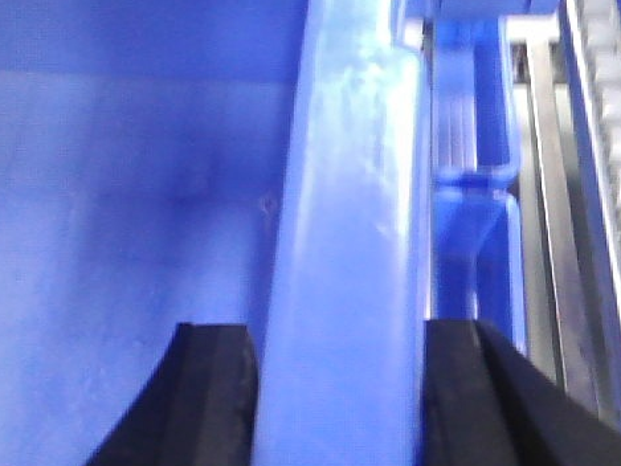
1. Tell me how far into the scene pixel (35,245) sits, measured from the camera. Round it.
Somewhere near 29 cm.
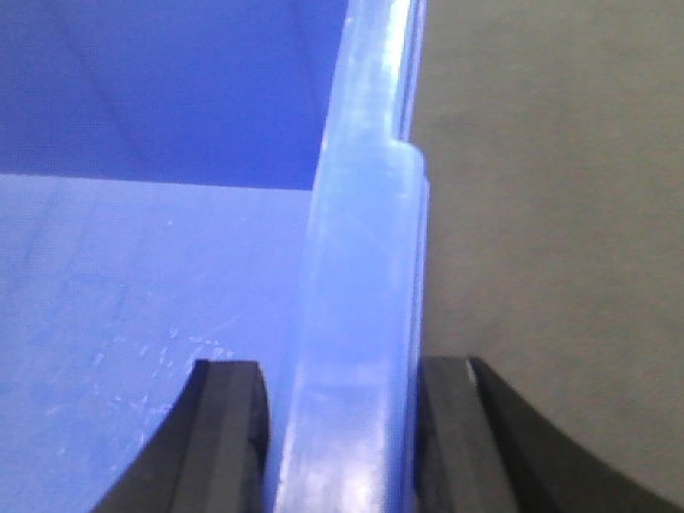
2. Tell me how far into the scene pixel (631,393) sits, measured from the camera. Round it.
Somewhere near 47 cm.
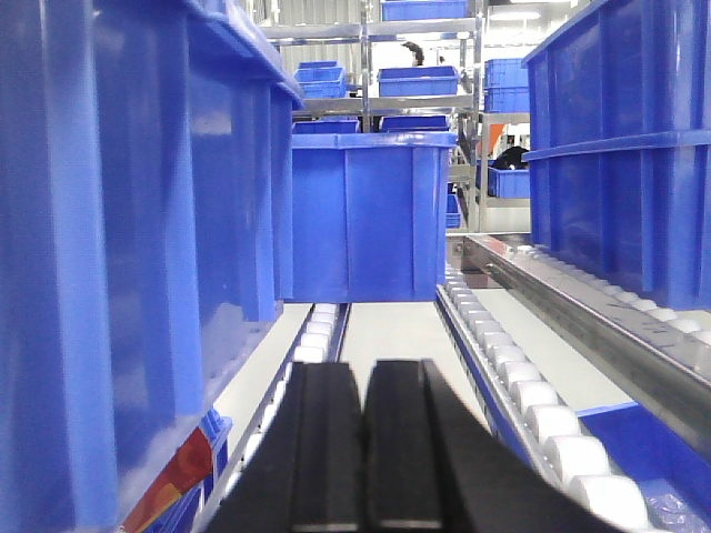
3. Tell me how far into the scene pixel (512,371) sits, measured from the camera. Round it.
Somewhere near 38 cm.
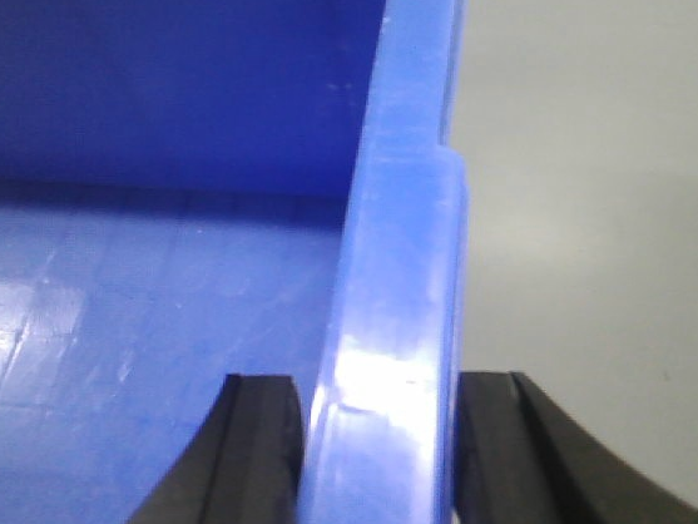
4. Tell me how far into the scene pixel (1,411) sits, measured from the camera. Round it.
Somewhere near 29 cm.
